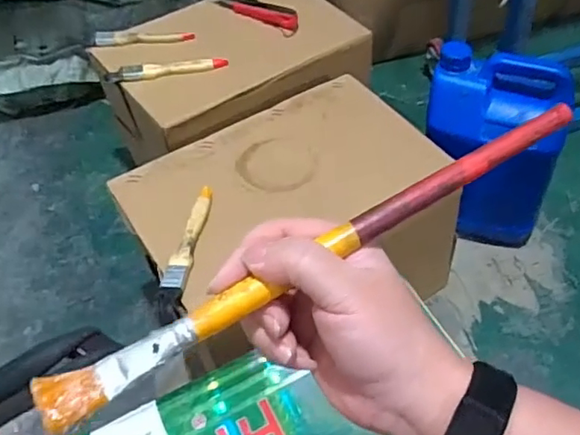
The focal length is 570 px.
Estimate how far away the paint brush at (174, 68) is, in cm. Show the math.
Edges: (105, 76), (228, 62)
Actual size across the view: about 17.6 cm
Size in pixels = sqrt((228 - 105)^2 + (76 - 62)^2) = 124 px
Distance from the camera = focal length * actual size / size in pixels = 570 * 17.6 / 124 = 80.9 cm
